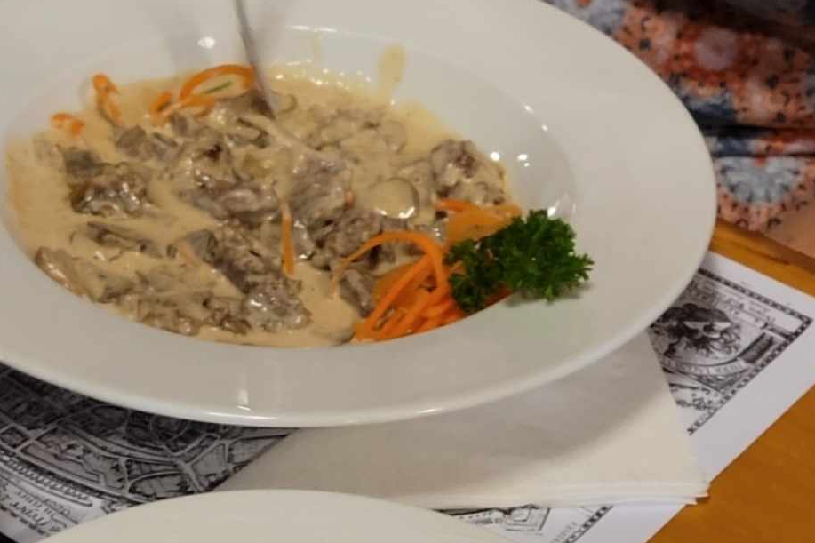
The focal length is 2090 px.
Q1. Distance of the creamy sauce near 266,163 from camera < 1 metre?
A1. yep

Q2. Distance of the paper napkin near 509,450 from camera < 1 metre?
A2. yep

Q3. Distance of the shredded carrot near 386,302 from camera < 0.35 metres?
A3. nope

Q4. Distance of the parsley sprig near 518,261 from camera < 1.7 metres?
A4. yep

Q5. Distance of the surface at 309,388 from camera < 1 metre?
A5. yep

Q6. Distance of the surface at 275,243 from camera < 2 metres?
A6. yep

